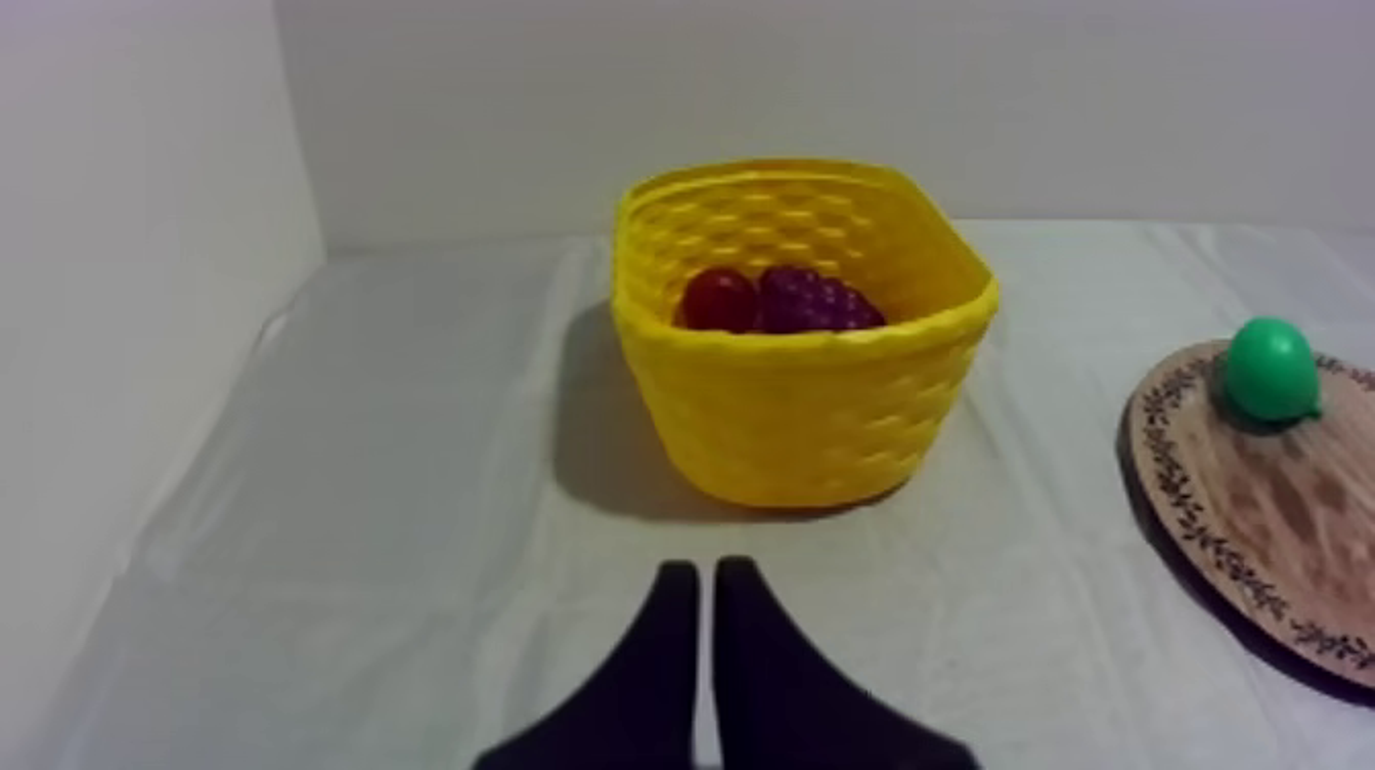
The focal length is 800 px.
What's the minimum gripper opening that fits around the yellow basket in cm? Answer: 16.8
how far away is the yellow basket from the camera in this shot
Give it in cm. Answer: 34.9
